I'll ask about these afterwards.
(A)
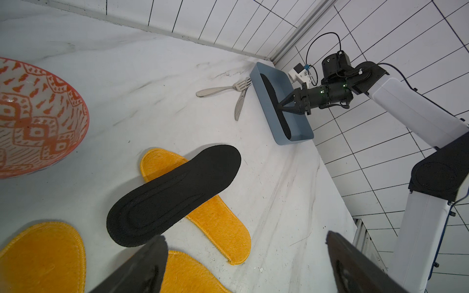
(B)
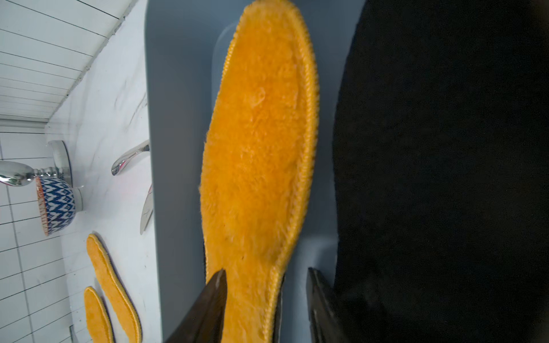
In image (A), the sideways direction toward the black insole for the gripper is left.
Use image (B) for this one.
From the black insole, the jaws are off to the left as seen in the photo.
